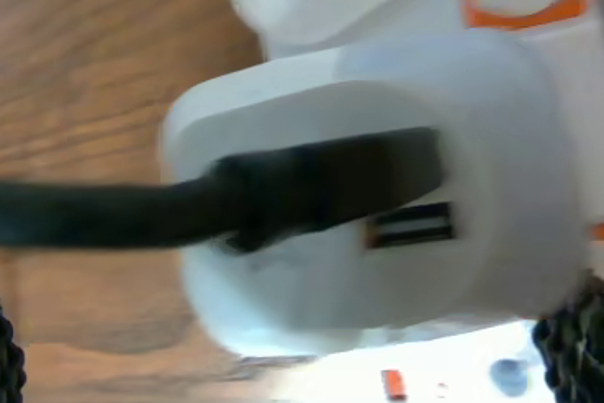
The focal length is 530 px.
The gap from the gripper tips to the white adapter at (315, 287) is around 20 mm.
